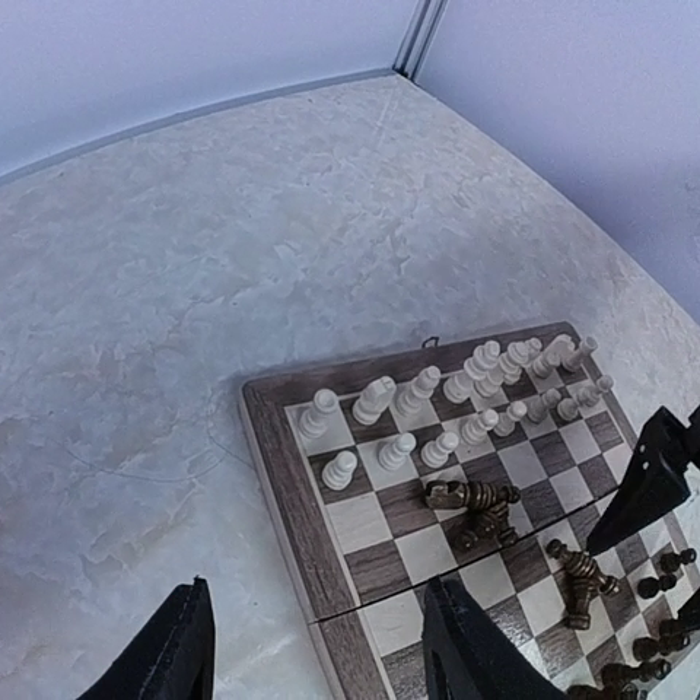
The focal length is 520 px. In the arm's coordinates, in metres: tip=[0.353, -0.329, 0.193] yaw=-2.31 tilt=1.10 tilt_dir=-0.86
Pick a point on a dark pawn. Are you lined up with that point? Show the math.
Dark pawn: pixel (648, 586)
Where the gripper would land if lowered vertically: (236, 649)
Error right in the image ≈ 0.269 m
Error up in the image ≈ 0.014 m
Image right, in the arm's axes = (cos(yaw), sin(yaw)) = (cos(-2.31), sin(-2.31)) = (-0.674, -0.739)
Image up, in the arm's axes = (-sin(yaw), cos(yaw)) = (0.739, -0.674)
Move = error right * image right + error up * image up = 0.269 * (-0.674, -0.739) + 0.014 * (0.739, -0.674) = (-0.171, -0.208) m
New position = tip + move = (0.353, -0.329) + (-0.171, -0.208) = (0.182, -0.537) m
Length of the move = sqrt((-0.171)^2 + (-0.208)^2) = 0.269 m
Lined up (within 0.02 m)? 0.269 >= 0.02, so no
